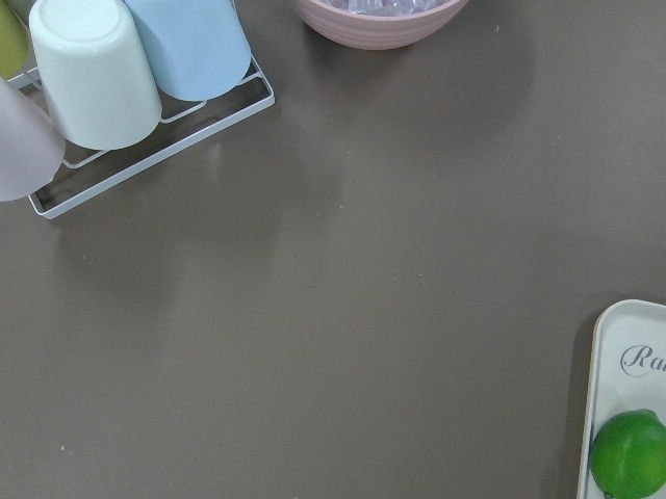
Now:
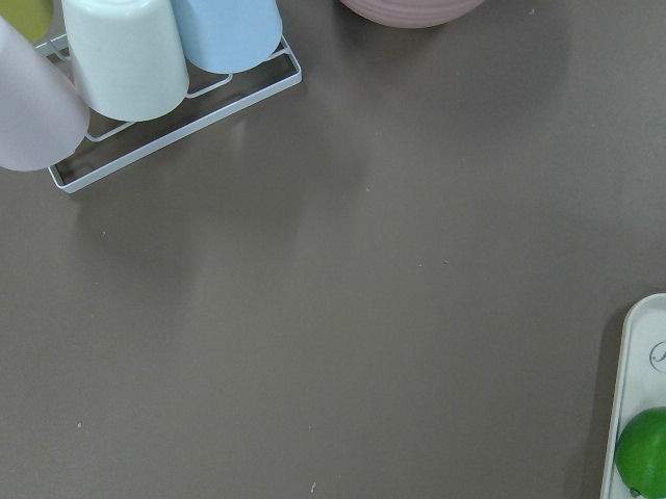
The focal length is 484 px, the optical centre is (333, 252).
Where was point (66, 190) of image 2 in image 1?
[46, 217]
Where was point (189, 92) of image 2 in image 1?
[164, 117]
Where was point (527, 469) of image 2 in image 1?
[504, 476]
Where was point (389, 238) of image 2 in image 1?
[364, 254]
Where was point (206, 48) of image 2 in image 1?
[176, 78]
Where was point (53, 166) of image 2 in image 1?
[33, 194]
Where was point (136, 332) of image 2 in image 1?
[118, 354]
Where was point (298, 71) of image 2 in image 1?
[270, 93]
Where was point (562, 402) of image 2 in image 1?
[536, 409]
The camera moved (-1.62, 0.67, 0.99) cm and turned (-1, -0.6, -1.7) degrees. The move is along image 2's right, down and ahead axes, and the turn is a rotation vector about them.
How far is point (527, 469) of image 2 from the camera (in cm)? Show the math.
In image 1: (504, 476)
Lens distortion: small
Corrected for the turn = (504, 476) rotated by (1, 0.6, 1.7) degrees = (502, 472)
Shift in x = 502 − 527 = -25 px
Pixels from centre = 502 − 333 = 169 px
Depth = (focal length × move right − pixels from centre × move ahead) ÷ shift = (484 × (-1.62) − 169 × 0.99) ÷ (-25) = (-784.08 − 167.31) ÷ (-25) = -951.39 ÷ (-25) = 38.1 cm
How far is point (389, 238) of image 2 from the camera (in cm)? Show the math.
In image 1: (364, 254)
Lens distortion: small
Corrected for the turn = (364, 254) rotated by (1, 0.6, 1.7) degrees = (369, 247)
Shift in x = 369 − 389 = -20 px
Pixels from centre = 369 − 333 = 36 px
Depth = (focal length × move right − pixels from centre × move ahead) ÷ shift = (484 × (-1.62) − 36 × 0.99) ÷ (-20) = (-784.08 − 35.64) ÷ (-20) = -819.72 ÷ (-20) = 41.0 cm
